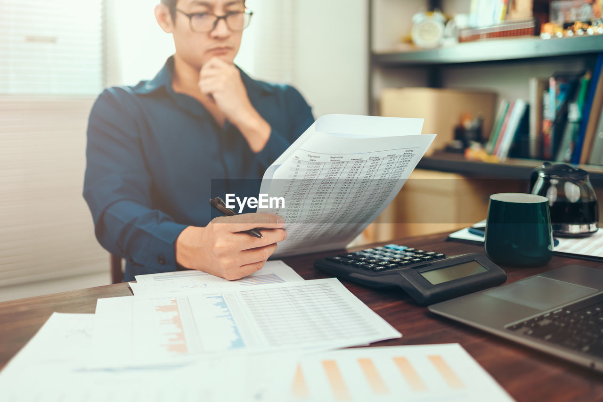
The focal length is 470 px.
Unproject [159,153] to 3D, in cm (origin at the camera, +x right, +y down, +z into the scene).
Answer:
(-45, -15, 147)

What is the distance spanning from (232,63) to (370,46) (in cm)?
111

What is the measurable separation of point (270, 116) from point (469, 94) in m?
1.14

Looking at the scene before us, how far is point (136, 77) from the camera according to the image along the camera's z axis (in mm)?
1907

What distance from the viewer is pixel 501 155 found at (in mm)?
2100

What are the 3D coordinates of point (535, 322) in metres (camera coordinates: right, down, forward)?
(0.26, 0.14, 0.52)

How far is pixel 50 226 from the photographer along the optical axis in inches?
71.3

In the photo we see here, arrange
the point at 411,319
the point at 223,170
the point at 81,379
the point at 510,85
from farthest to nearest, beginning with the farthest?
1. the point at 510,85
2. the point at 223,170
3. the point at 411,319
4. the point at 81,379

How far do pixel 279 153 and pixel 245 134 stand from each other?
0.14m

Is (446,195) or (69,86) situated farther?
(446,195)

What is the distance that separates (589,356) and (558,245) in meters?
0.51

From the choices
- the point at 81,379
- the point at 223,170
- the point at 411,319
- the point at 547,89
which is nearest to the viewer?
the point at 81,379

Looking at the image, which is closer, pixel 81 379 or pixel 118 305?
pixel 81 379

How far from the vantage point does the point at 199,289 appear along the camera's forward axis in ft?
2.20

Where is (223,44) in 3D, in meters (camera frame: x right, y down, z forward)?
(-0.27, -0.54, 1.60)

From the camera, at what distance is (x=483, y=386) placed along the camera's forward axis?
0.42 m

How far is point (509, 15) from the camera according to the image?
201 centimetres

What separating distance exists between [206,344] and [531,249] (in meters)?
0.55

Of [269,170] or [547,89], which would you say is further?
[547,89]

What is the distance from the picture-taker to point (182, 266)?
86cm

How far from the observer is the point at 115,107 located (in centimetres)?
141

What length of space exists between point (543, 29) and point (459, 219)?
86 centimetres

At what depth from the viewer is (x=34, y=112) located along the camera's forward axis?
173 cm
